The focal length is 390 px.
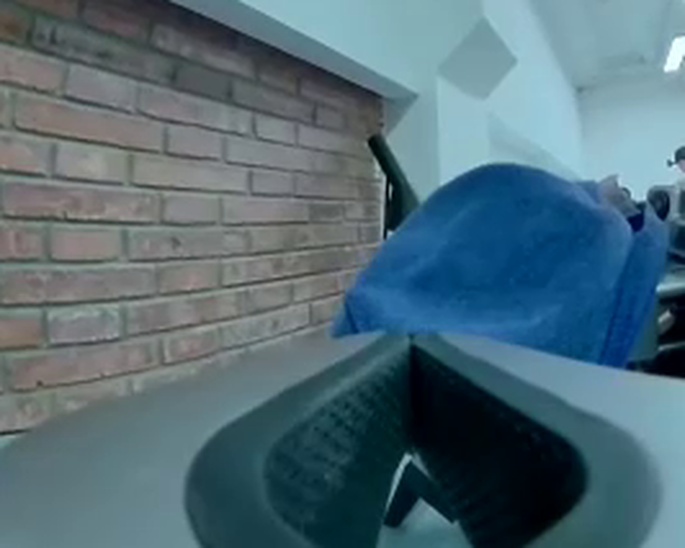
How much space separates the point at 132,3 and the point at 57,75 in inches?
6.86

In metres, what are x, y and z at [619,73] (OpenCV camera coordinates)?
(3.887, -2.591, 4.072)

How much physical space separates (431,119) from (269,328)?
68.3cm

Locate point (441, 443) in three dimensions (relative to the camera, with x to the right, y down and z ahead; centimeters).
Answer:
(2.5, 4.7, 10.6)

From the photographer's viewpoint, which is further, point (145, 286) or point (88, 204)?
point (145, 286)

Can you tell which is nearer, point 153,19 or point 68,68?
point 68,68

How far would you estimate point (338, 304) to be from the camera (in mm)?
1003

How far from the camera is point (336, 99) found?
916 mm

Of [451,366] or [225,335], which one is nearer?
[451,366]

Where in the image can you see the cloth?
(508, 268)

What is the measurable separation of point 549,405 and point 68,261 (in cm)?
63.2

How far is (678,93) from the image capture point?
12.269ft

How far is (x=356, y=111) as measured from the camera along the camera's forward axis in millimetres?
986

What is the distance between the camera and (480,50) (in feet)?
3.19

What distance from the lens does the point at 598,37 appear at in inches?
141.09

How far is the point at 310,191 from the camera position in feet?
2.92

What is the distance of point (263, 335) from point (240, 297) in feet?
0.33

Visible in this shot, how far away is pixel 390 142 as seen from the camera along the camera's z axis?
3.532 ft
